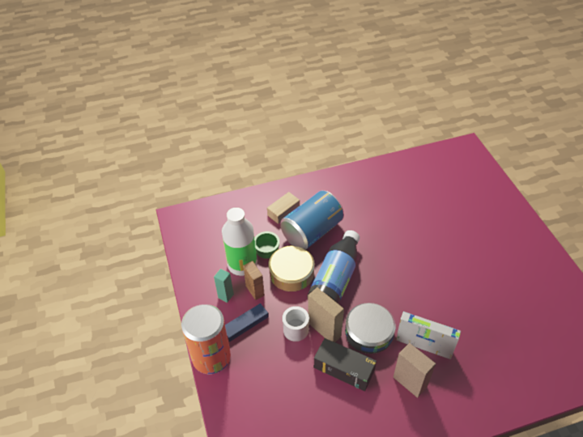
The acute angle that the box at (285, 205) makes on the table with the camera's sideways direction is 44 degrees.
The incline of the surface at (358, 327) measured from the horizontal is 0 degrees.
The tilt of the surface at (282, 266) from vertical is 90 degrees.
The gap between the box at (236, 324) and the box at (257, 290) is 0.02 m.
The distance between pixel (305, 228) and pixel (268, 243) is 0.10 m.
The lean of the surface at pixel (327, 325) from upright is 0 degrees.
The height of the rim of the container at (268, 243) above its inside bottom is 0.02 m.
